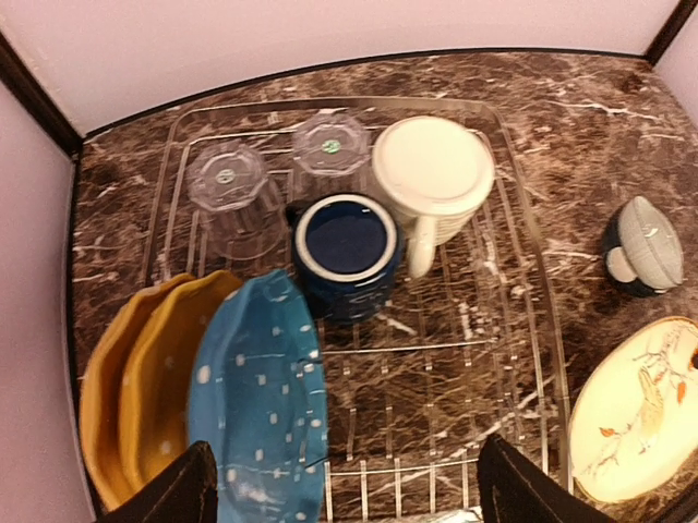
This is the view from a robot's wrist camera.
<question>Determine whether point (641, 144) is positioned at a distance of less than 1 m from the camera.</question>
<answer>Yes.</answer>
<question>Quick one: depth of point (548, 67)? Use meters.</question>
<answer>0.505 m.</answer>
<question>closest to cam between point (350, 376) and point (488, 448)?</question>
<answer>Point (488, 448).</answer>
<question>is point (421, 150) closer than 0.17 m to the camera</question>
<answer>No.</answer>
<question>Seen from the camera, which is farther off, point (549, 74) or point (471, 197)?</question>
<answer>Point (549, 74).</answer>
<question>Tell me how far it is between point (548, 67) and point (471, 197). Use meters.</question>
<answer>0.435 m.</answer>
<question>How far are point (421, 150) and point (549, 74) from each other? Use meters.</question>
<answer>0.406 m.</answer>
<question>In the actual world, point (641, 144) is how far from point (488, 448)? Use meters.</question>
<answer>0.632 m.</answer>
